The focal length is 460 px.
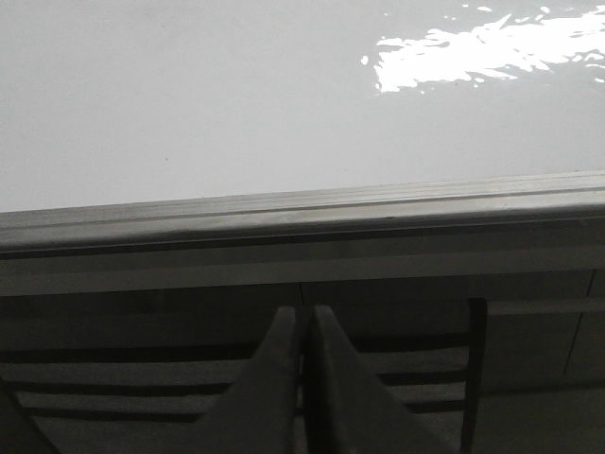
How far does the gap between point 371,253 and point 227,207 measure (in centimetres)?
8.2

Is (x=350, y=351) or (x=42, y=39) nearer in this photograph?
(x=350, y=351)

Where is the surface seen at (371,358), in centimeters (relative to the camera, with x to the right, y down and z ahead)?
(5.5, 12.0, 37.4)

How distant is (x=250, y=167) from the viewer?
25.3 centimetres

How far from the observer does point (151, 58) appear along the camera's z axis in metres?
0.271

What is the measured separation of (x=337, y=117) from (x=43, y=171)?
171mm

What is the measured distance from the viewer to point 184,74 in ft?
0.876

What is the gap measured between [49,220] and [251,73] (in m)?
0.140

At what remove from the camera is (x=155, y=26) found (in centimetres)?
27.3

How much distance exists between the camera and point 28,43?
28.3 cm

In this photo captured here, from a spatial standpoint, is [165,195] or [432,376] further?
[432,376]

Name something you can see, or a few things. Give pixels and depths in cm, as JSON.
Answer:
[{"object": "ledge", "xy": [302, 213], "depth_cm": 24.2}]

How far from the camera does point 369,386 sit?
0.079m

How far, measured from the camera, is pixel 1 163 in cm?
27.4

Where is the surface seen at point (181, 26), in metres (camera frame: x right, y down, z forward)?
(-0.070, -0.105, 0.271)

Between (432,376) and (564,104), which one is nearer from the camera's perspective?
(564,104)

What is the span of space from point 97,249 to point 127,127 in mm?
71

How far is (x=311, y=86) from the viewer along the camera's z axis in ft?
0.838
